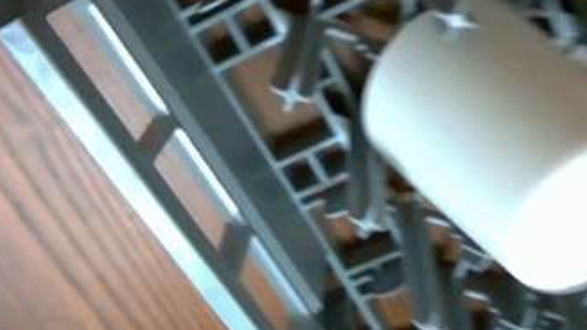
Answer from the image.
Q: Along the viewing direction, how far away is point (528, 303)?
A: 11.2 in.
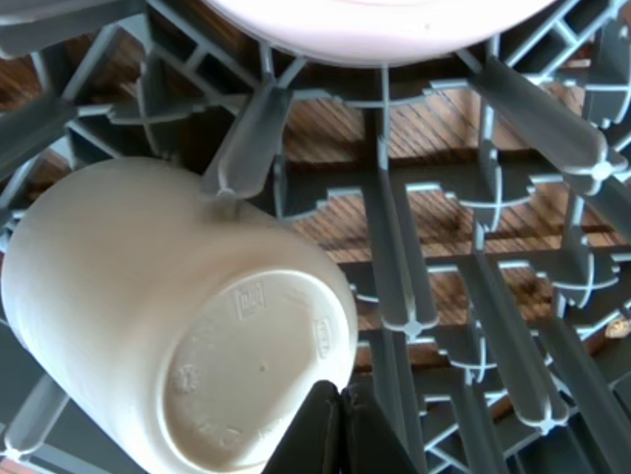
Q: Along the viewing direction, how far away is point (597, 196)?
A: 6.2 in.
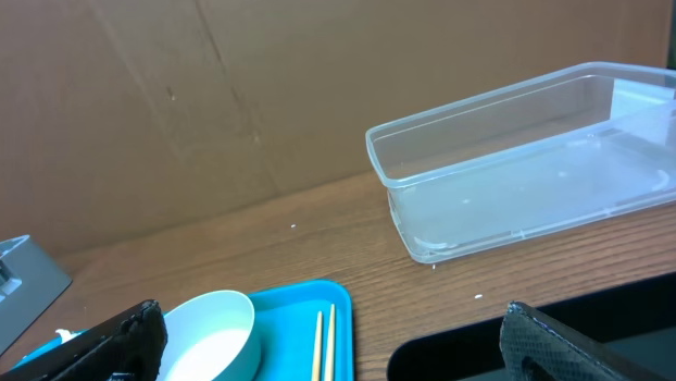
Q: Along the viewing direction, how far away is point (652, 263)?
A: 11.8 in.
